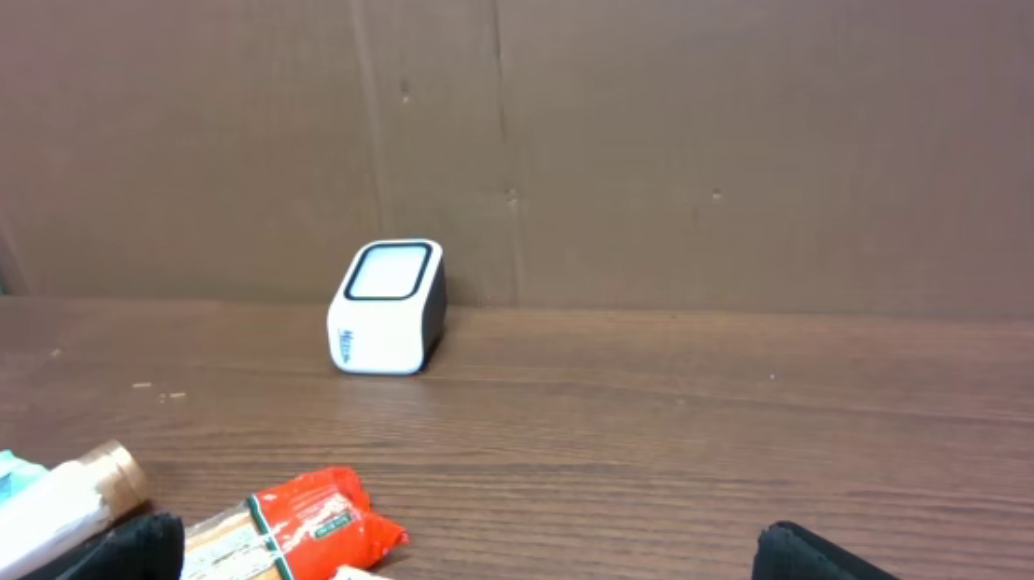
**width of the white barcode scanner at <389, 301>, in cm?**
Around 10.6 cm, I'd say.

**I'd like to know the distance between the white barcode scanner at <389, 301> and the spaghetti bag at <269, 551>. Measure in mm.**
The distance is about 267 mm.

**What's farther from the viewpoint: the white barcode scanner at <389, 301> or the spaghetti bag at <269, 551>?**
The more distant is the white barcode scanner.

